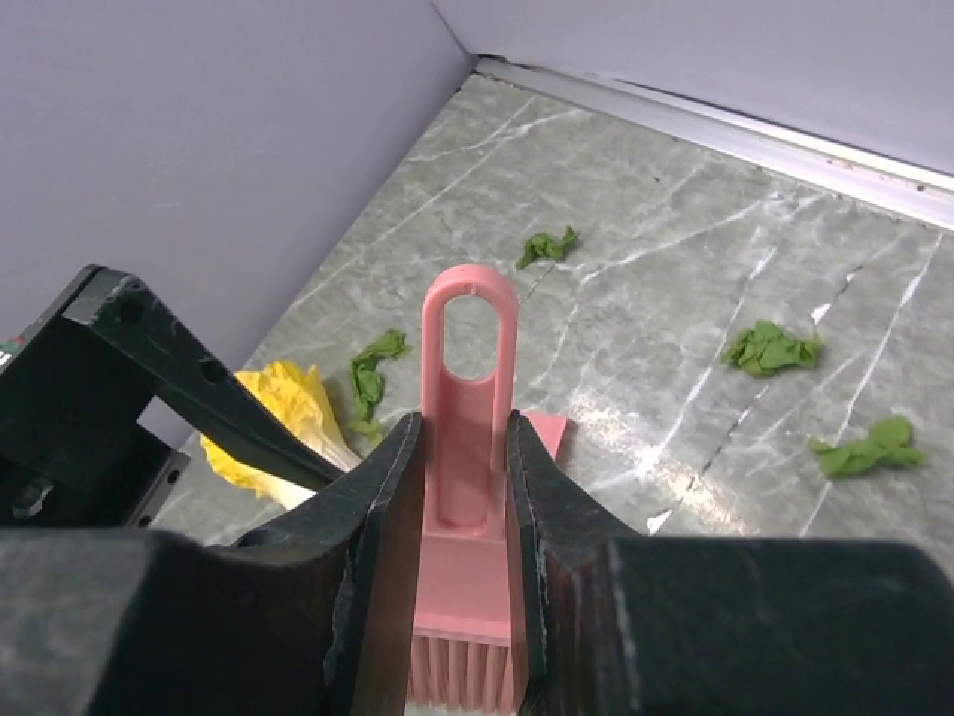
**Question:** how far away is the pink brush from the camera in this shot
Answer in mm.
**Answer:** 209mm

**Question:** Any idea how wide the brush handle is (mm)?
**Answer:** 22mm

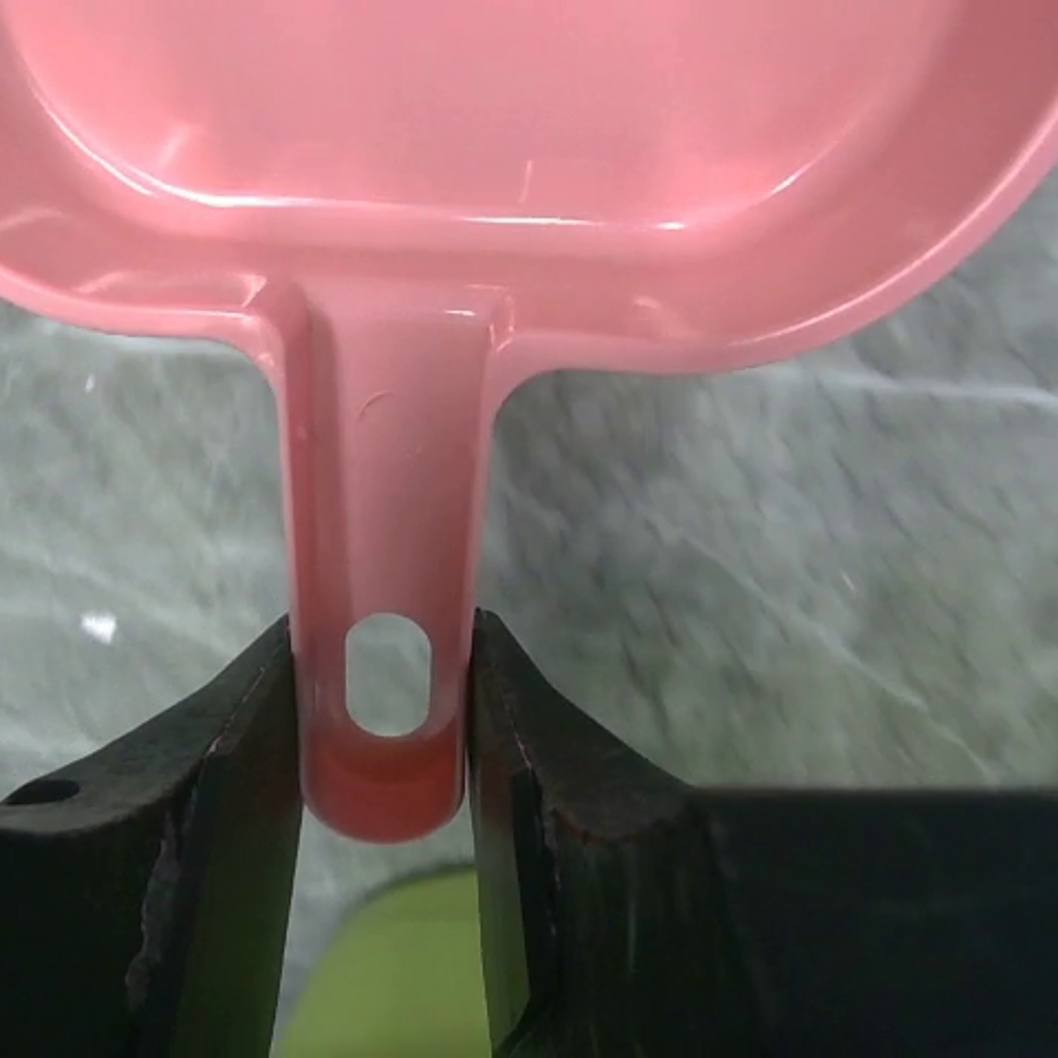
**Question:** how far away is the pink dustpan handle from the camera in this shot
Answer in mm.
**Answer:** 108mm

**Question:** Any idea how wide the pink dustpan handle is (mm)?
**Answer:** 25mm

